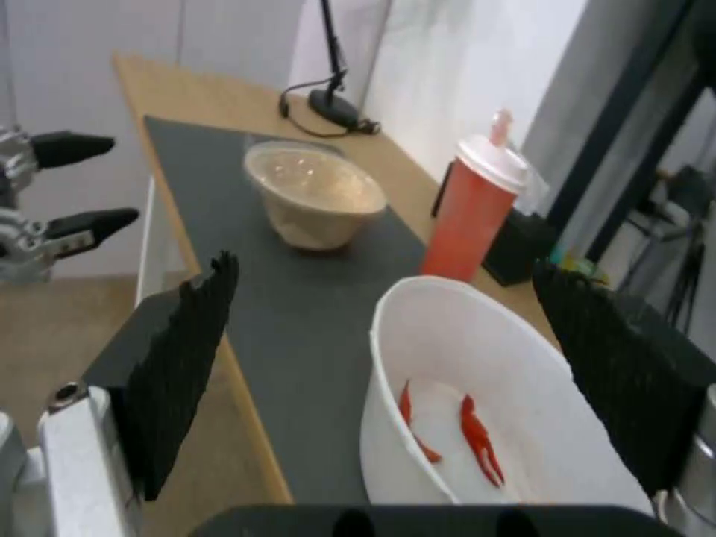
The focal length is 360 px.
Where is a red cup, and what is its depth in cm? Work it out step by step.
Pixel: (488, 176)
Edge pixels: (442, 202), (503, 220)
Size in pixels = √((503 - 442)² + (220 - 202)²) = 64 px
Actual size ≈ 7.1 cm
Depth = focal length · actual size / size in pixels = 360 · 7.1 / 64 = 39.9 cm
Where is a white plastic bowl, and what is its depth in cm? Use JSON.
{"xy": [444, 336], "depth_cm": 40.0}
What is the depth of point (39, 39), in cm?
98.3
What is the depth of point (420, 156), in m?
1.014
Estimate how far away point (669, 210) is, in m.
1.749
